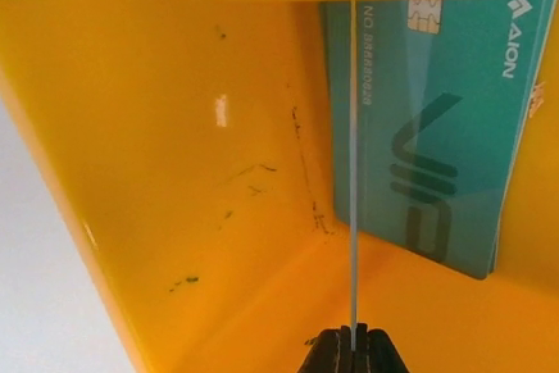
(1) Which direction and how far sideways to align the fingertips with the teal credit card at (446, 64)? No need to be exact.
Solution: Right: 1 inch.
(2) Relative to the gripper's current aim, how far over and up or down is the yellow bin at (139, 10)? No need to be exact.
Solution: Left: 2 inches and up: 2 inches.
(3) From the fingertips, how far forward (along the gripper axis) is the teal credit card? No need to be exact.
Solution: 2 inches.
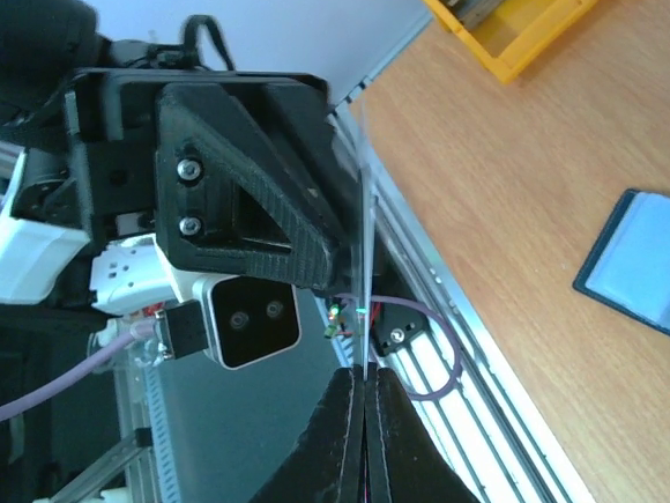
(4) Which direction and how far sideways to align the fingertips with the card holder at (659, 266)? No need to be exact.
Solution: Right: 9 inches.
(5) From the fingertips, how far forward (along the gripper axis) is the card holder? No need to be exact.
Solution: 10 inches.
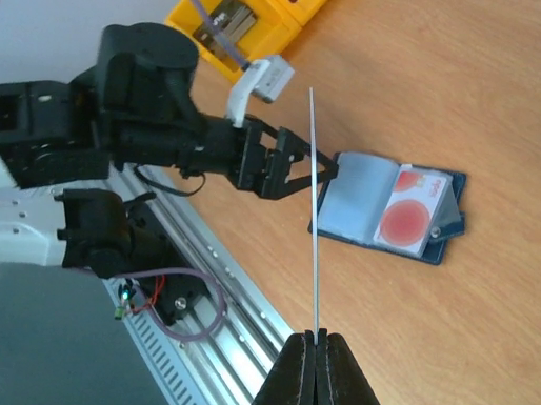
(6) Which direction and how far sideways to align the fingertips with the card holder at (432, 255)? No need to be exact.
Solution: Right: 5 inches.
(7) From the fingertips, how far forward (along the gripper axis) is the card holder? No need to be exact.
Solution: 11 inches.
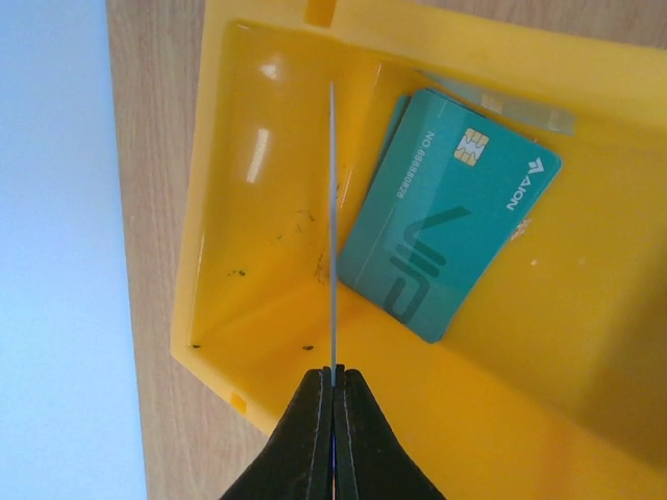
(8) Which direction and how far sideways to align the fingertips with the teal credit card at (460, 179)? No need to be exact.
Solution: Right: 2 inches.
(9) From the fingertips, how far forward (along the gripper axis) is the teal credit card? No need to be exact.
Solution: 3 inches.
